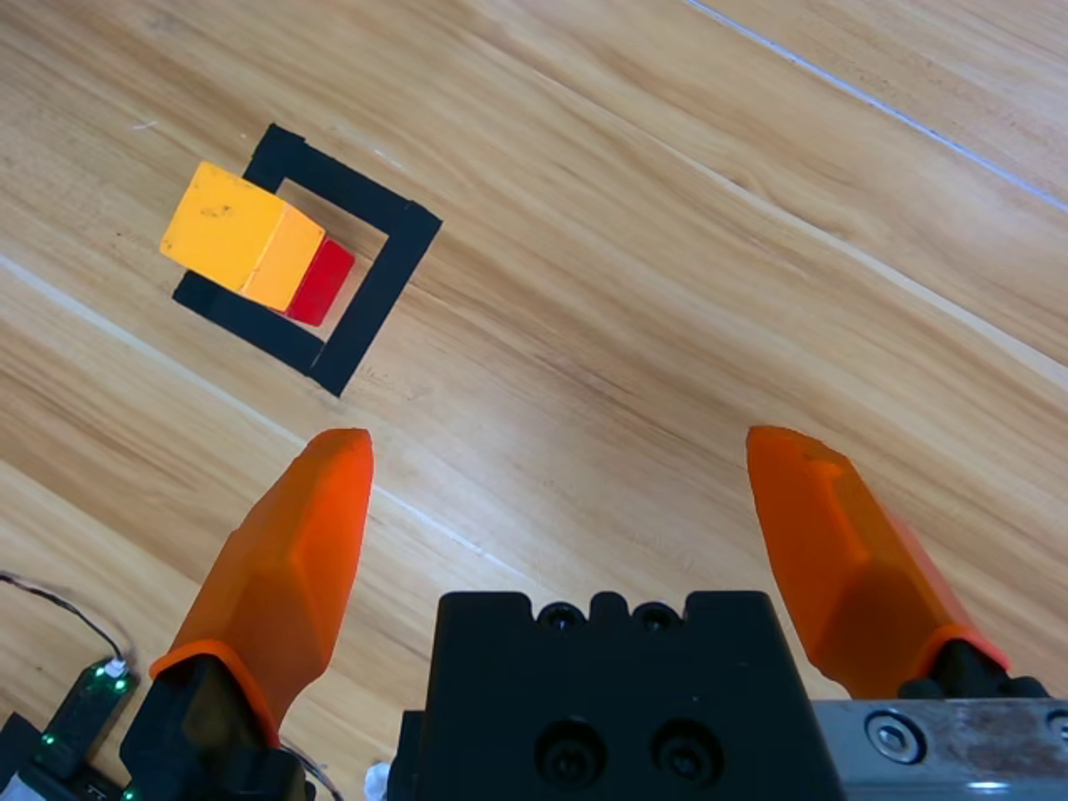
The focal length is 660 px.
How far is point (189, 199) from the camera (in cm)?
24.8
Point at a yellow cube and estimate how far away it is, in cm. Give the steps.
Location: (236, 232)
Endpoints: (220, 284), (266, 192)
Apparent span = sqrt((266 - 220)**2 + (284 - 192)**2) = 103 px
Real span ~ 3.9 cm
Depth = focal length * real span / apparent span = 660 * 3.9 / 103 = 25.0 cm
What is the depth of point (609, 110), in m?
0.32
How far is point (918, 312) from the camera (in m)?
0.31
